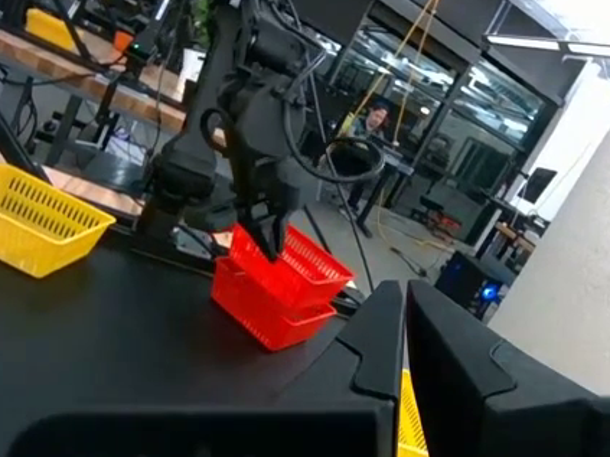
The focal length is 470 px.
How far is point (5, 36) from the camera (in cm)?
139.9
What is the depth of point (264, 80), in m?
0.454
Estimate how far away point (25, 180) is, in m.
0.572
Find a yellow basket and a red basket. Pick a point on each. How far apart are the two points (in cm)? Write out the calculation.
Yellow basket: pixel (43, 238), depth ≈ 48.1 cm
Red basket: pixel (283, 327), depth ≈ 58.5 cm
Difference in the image plane ≈ 25.4 cm
Depth difference = 58.5 - 48.1 = 10.4 cm
Distance = sqrt(difference in the image plane^2 + depth difference^2) = sqrt(25.4^2 + 10.4^2) = 27.4 cm
